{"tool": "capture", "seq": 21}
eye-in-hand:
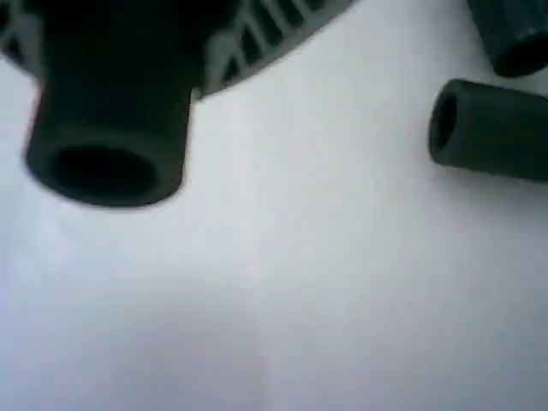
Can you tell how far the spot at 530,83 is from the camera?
The camera is separated from the spot at 530,83 by 17.2 cm.
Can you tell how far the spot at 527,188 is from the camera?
Relative to the camera, the spot at 527,188 sits at a depth of 18.8 cm.
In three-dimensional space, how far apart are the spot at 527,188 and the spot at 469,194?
Measured in 3D, the distance from the spot at 527,188 to the spot at 469,194 is 2.8 cm.
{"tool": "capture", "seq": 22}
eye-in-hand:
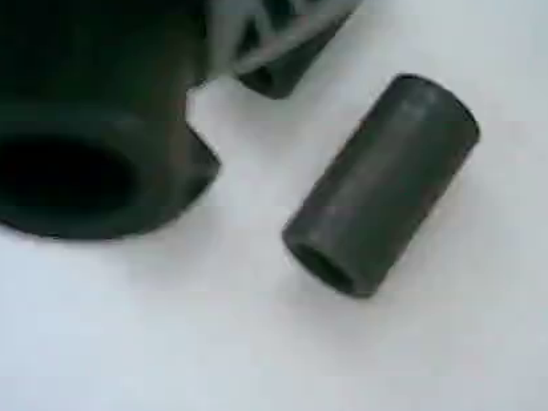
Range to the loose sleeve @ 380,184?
In camera coordinates, the loose sleeve @ 380,184 has a depth of 19.4 cm.
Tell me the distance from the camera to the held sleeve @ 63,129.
The distance from the camera to the held sleeve @ 63,129 is 5.7 cm.
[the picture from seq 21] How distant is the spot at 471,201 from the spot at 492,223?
A string stretched from the spot at 492,223 to the spot at 471,201 would measure 1.7 cm.
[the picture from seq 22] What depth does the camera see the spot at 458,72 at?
The camera depth at the spot at 458,72 is 23.4 cm.
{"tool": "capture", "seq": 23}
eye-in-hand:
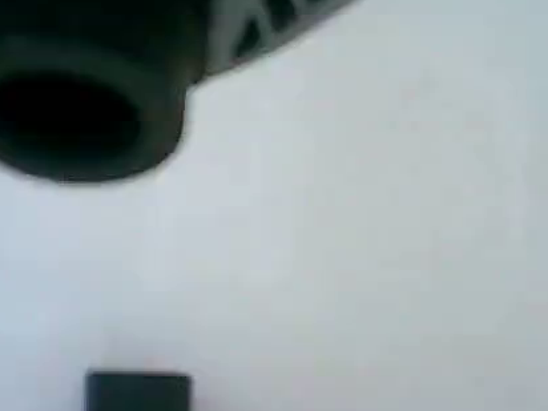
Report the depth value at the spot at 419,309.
From the lens, the spot at 419,309 is about 25.0 cm away.
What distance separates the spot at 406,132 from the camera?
The camera's distance to the spot at 406,132 comes out to 25.2 cm.
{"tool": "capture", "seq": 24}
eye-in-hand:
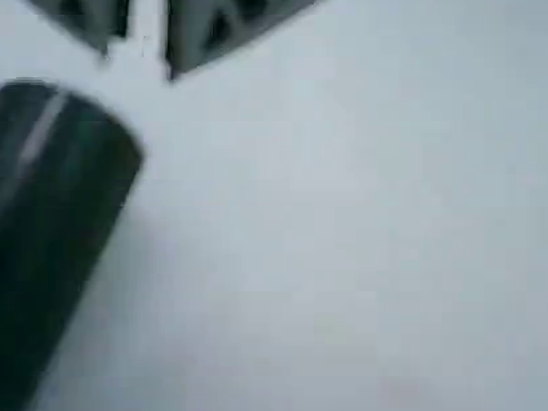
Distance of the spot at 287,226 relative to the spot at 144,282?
The straight-line distance between the spot at 144,282 and the spot at 287,226 is 4.9 cm.
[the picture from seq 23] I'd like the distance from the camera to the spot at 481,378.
The spot at 481,378 appears at a camera distance of 24.4 cm.
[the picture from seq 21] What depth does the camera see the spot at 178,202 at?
Along the camera's viewing axis, the spot at 178,202 is 19.9 cm out.
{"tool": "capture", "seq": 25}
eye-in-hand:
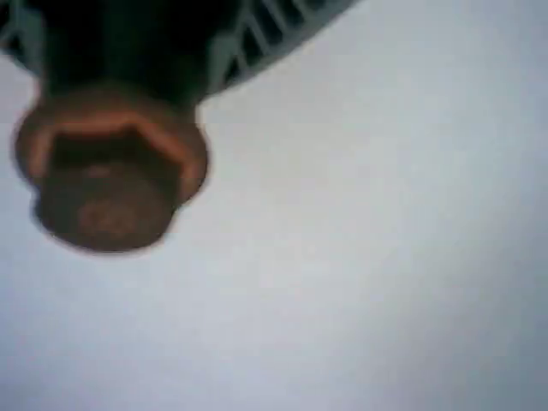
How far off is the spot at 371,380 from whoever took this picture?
The spot at 371,380 is at a depth of 19.7 cm.
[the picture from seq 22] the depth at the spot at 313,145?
The estimated depth of the spot at 313,145 from the camera is 23.8 cm.
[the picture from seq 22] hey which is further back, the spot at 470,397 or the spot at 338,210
Depth comparison of the spot at 470,397 and the spot at 338,210: the farther is the spot at 470,397.
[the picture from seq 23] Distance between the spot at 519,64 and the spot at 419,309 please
The actual distance between the spot at 519,64 and the spot at 419,309 is close to 10.9 cm.
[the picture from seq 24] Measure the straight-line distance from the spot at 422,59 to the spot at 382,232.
The real-world distance between the spot at 422,59 and the spot at 382,232 is approximately 5.0 cm.
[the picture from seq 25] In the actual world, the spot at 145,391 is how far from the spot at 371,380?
Measured in 3D, the distance from the spot at 145,391 to the spot at 371,380 is 11.2 cm.
